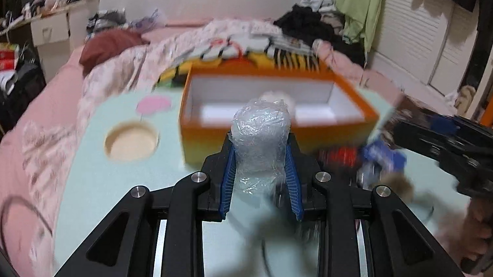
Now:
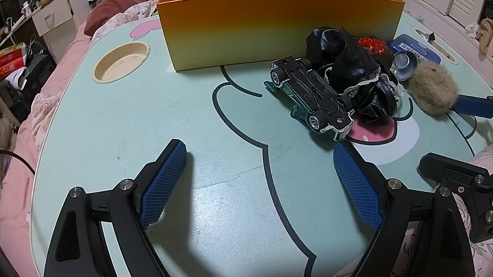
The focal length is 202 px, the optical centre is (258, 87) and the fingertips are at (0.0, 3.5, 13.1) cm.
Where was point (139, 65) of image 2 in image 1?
[150, 154]
